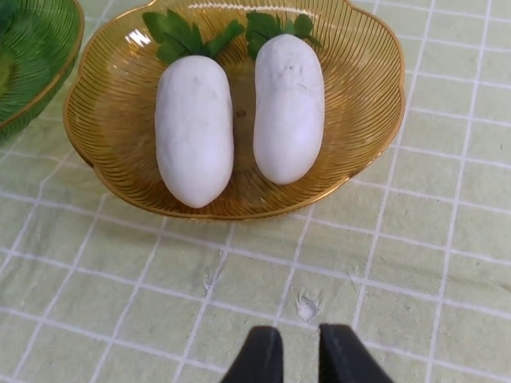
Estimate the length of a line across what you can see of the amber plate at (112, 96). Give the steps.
Physical size ≈ 24.5 cm
Edges: (66, 99), (405, 99)
Apparent size = 405 - 66 = 339 px
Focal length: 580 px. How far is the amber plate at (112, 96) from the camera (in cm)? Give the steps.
Distance = focal length × physical size / apparent size = 580 × 24.5 / 339 = 41.9 cm
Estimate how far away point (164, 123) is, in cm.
39.2
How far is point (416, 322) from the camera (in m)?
0.358
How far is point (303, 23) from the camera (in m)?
0.468
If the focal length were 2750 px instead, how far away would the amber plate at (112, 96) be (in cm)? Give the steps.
Distance = focal length × physical size / apparent size = 2750 × 24.5 / 339 = 198.7 cm
